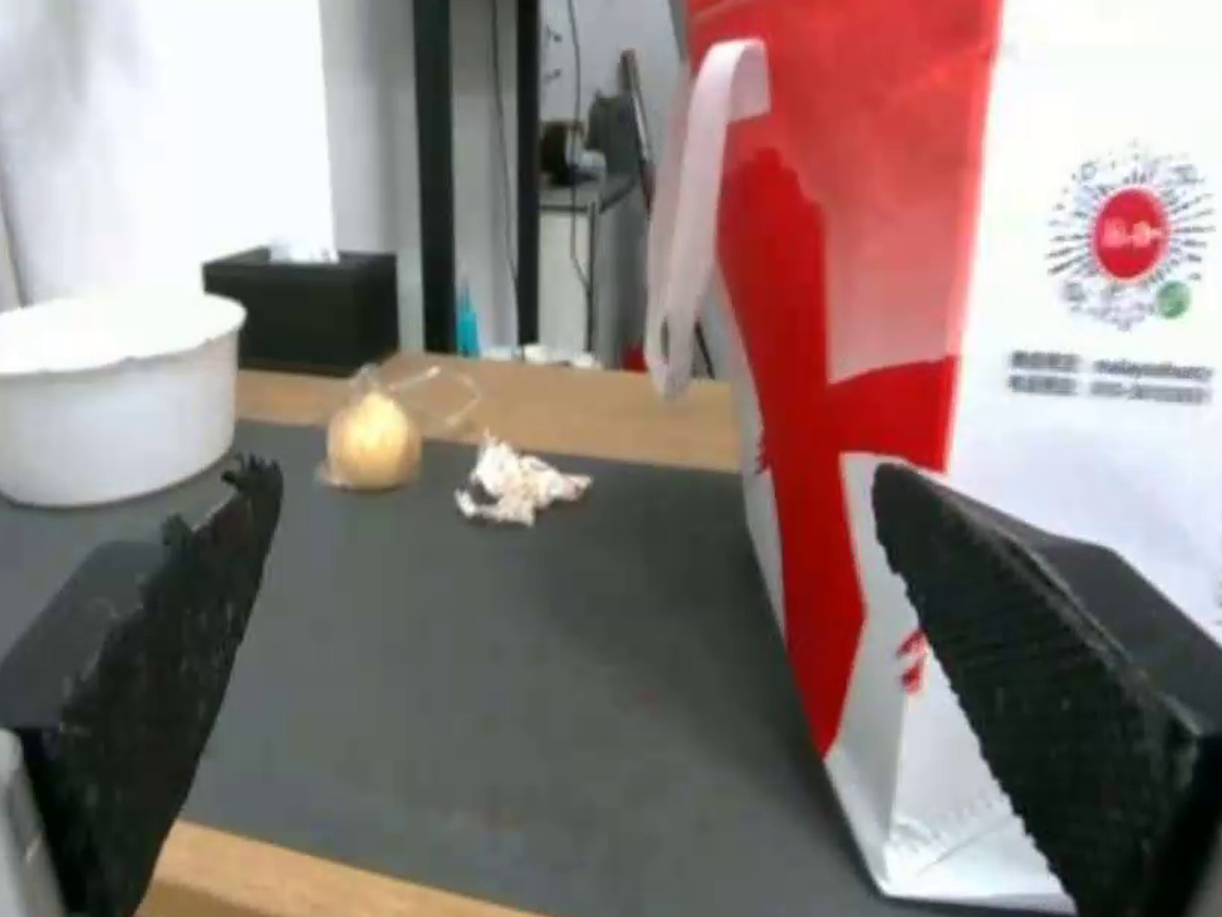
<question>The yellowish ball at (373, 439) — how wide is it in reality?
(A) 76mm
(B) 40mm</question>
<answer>(A)</answer>
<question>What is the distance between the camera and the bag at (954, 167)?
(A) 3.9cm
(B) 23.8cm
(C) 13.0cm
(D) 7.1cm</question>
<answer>(B)</answer>
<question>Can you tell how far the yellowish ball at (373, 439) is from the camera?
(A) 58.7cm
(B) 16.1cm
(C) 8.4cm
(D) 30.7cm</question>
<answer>(A)</answer>
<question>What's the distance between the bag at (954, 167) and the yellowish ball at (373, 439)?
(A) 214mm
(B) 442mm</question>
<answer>(B)</answer>
